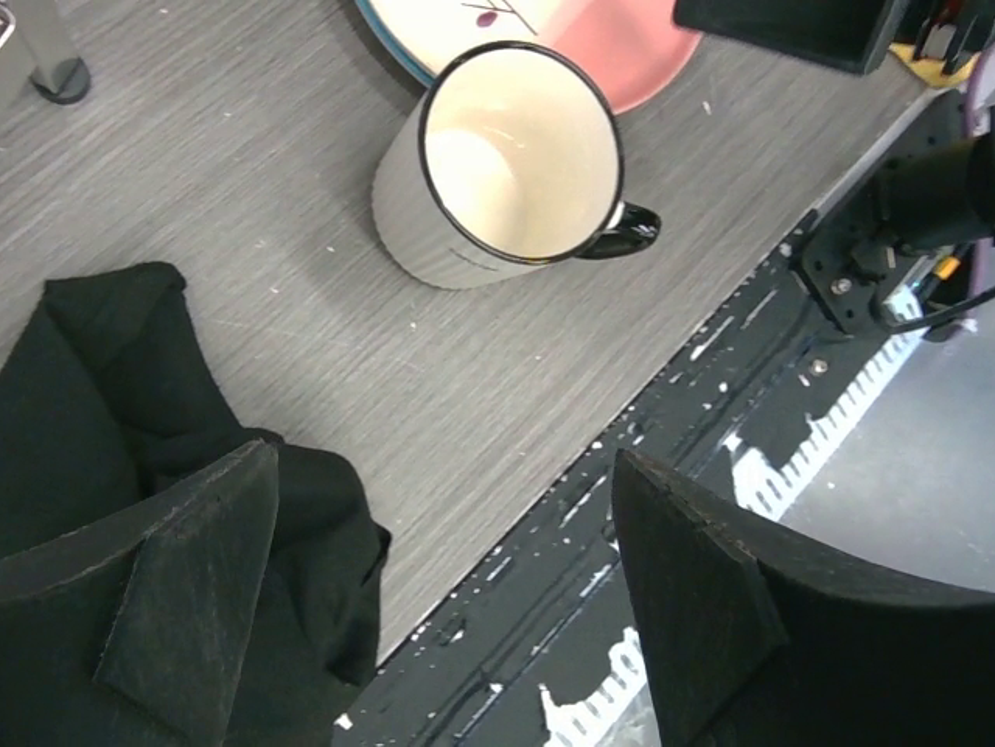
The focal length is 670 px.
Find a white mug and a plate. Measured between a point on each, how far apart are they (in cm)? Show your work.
White mug: pixel (496, 203), depth ≈ 30.8 cm
Plate: pixel (621, 38), depth ≈ 35.4 cm
Offset in the image plane ≈ 12.2 cm
Depth offset = 35.4 − 30.8 = 4.6 cm
Straight-line distance = √(offset in the image plane² + depth offset²) = √(12.2² + 4.6²) = 13.0 cm
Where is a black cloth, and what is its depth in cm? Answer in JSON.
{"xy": [103, 420], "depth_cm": 25.2}
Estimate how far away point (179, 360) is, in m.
0.287
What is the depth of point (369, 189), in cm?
33.9
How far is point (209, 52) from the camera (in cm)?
31.4
